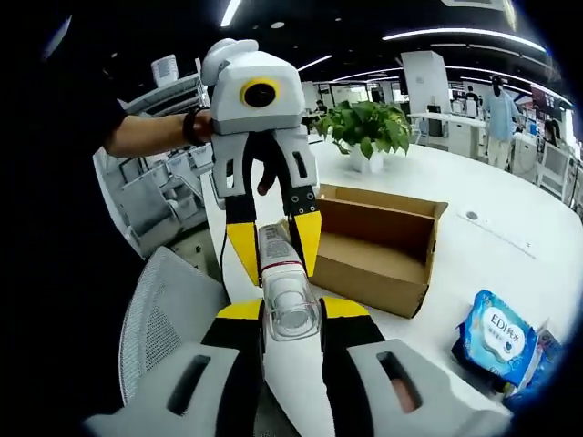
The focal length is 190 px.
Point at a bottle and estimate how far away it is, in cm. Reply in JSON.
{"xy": [290, 314], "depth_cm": 8.2}
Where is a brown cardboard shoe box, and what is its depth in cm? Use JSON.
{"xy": [373, 246], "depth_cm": 38.1}
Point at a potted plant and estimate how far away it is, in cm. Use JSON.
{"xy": [369, 127], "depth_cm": 57.9}
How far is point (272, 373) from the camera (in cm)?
20.9
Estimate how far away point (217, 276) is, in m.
1.51
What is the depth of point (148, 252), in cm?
130.0
